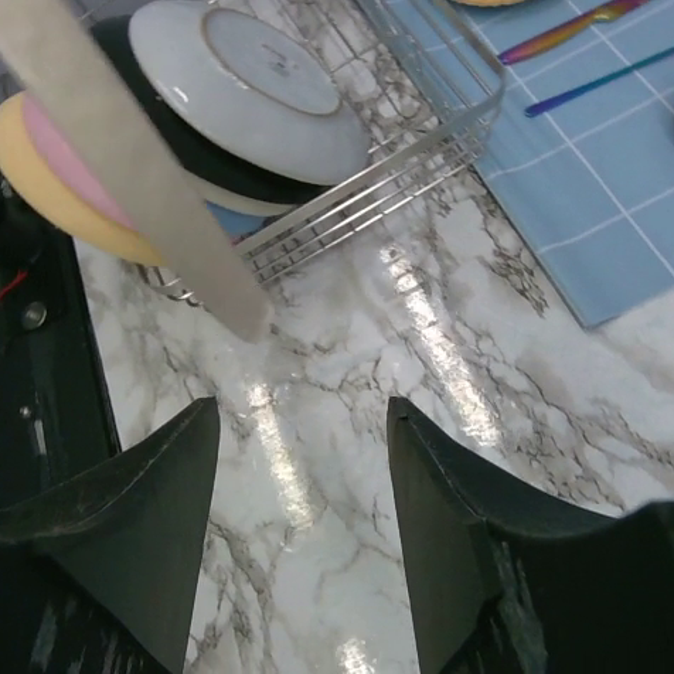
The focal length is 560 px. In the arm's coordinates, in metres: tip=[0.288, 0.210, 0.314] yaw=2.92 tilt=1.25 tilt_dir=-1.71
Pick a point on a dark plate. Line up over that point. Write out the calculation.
Dark plate: pixel (230, 172)
Spot straight below the gripper: (412, 501)
Error right in the picture ≈ -0.100 m
Error up in the picture ≈ 0.217 m
Picture right, in the arm's axes = (cos(yaw), sin(yaw)) = (cos(2.92), sin(2.92)) = (-0.976, 0.220)
Picture up, in the arm's axes = (-sin(yaw), cos(yaw)) = (-0.220, -0.976)
Move = error right × picture right + error up × picture up = -0.100 × (-0.976, 0.220) + 0.217 × (-0.220, -0.976) = (0.050, -0.234) m
Goal = tip + move = (0.288, 0.210) + (0.050, -0.234) = (0.338, -0.024) m
Distance to move = √(0.050² + (-0.234)²) = 0.239 m
Lined up to begin with (within 0.02 m)? 0.239 ≥ 0.02, so no
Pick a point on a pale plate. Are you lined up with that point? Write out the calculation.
Pale plate: pixel (240, 80)
Spot straight below the gripper: (412, 501)
Error right in the picture ≈ -0.088 m
Error up in the picture ≈ 0.282 m
Picture right, in the arm's axes = (cos(yaw), sin(yaw)) = (cos(2.92), sin(2.92)) = (-0.976, 0.220)
Picture up, in the arm's axes = (-sin(yaw), cos(yaw)) = (-0.220, -0.976)
Move = error right × picture right + error up × picture up = -0.088 × (-0.976, 0.220) + 0.282 × (-0.220, -0.976) = (0.024, -0.295) m
Goal = tip + move = (0.288, 0.210) + (0.024, -0.295) = (0.312, -0.085) m
Distance to move = √(0.024² + (-0.295)²) = 0.296 m
Lined up (within 0.02 m)? 0.296 ≥ 0.02, so no
